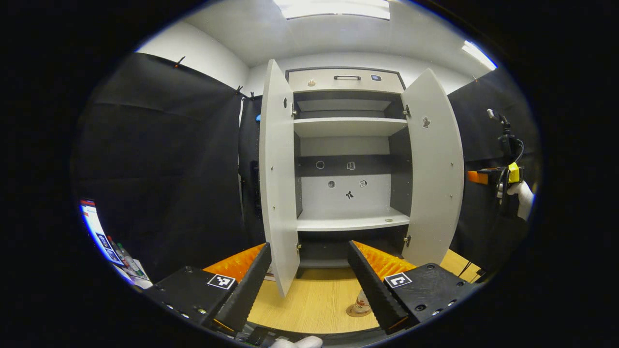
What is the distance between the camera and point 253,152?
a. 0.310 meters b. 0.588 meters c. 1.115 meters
c

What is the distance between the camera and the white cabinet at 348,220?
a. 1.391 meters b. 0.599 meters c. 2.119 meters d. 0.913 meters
b

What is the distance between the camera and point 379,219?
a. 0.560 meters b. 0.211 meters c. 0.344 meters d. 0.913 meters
a

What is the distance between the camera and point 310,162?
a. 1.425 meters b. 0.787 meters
b

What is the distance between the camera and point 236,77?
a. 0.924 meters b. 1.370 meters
b

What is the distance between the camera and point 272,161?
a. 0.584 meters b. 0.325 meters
b

